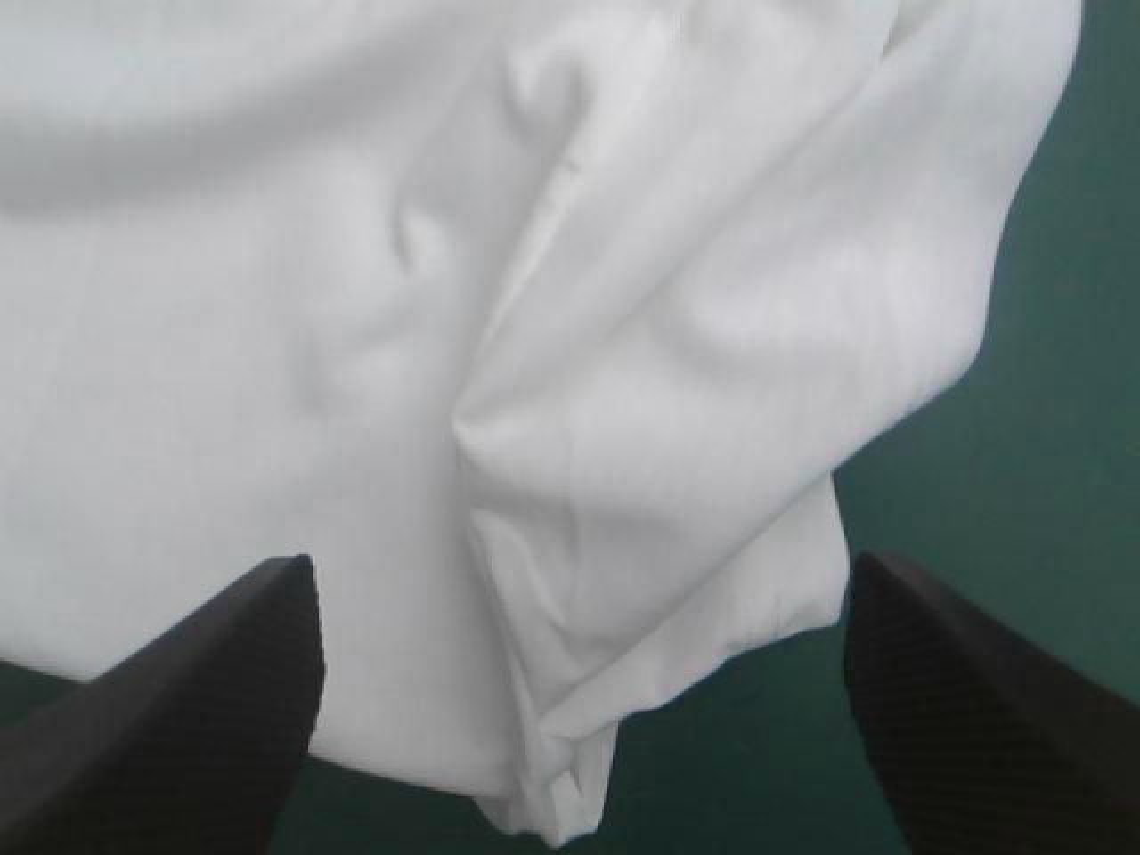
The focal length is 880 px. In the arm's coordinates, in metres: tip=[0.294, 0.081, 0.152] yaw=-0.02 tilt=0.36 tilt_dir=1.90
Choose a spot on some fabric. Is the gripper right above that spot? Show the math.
Fabric: pixel (512, 310)
Spot straight below the gripper: (604, 549)
Error right in the image ≈ -0.019 m
Error up in the image ≈ 0.046 m
Image right, in the arm's axes = (cos(yaw), sin(yaw)) = (cos(-0.02), sin(-0.02)) = (1.000, -0.020)
Image up, in the arm's axes = (-sin(yaw), cos(yaw)) = (0.020, 1.000)
Move = error right × image right + error up × image up = -0.019 × (1.000, -0.020) + 0.046 × (0.020, 1.000) = (-0.018, 0.046) m
New position = tip + move = (0.294, 0.081) + (-0.018, 0.046) = (0.276, 0.127) m
Distance to move = √((-0.018)² + 0.046²) = 0.049 m
Lined up (within 0.02 m)? 0.049 ≥ 0.02, so no
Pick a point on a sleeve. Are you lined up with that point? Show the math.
Sleeve: pixel (745, 276)
Spot straight below the gripper: (604, 549)
Error right in the image ≈ 0.025 m
Error up in the image ≈ 0.053 m
Image right, in the arm's axes = (cos(yaw), sin(yaw)) = (cos(-0.02), sin(-0.02)) = (1.000, -0.020)
Image up, in the arm's axes = (-sin(yaw), cos(yaw)) = (0.020, 1.000)
Move = error right × image right + error up × image up = 0.025 × (1.000, -0.020) + 0.053 × (0.020, 1.000) = (0.026, 0.052) m
New position = tip + move = (0.294, 0.081) + (0.026, 0.052) = (0.320, 0.133) m
Distance to move = √(0.026² + 0.052²) = 0.058 m
Lined up (within 0.02 m)? 0.058 ≥ 0.02, so no
